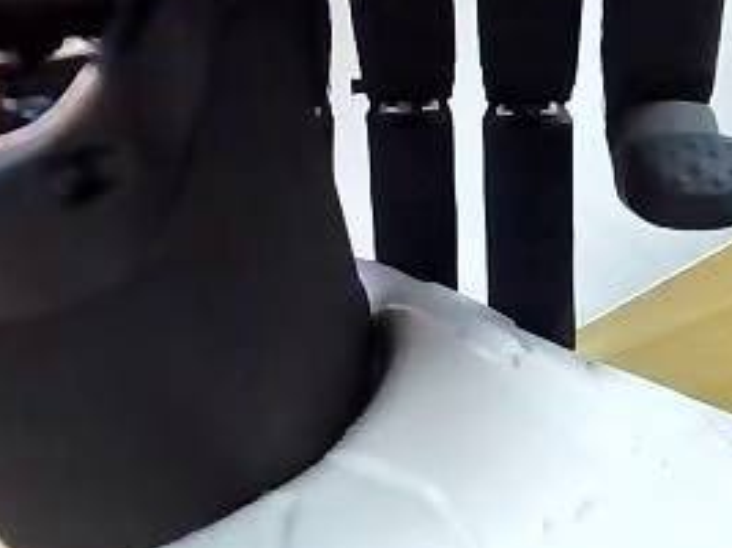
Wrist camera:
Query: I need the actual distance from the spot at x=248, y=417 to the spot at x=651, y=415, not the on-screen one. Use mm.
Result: 49
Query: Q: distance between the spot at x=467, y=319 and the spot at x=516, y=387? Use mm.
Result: 11
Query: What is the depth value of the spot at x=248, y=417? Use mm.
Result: 71
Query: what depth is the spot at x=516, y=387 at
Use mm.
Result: 90
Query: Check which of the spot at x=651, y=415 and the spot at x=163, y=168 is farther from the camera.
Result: spot at x=651, y=415
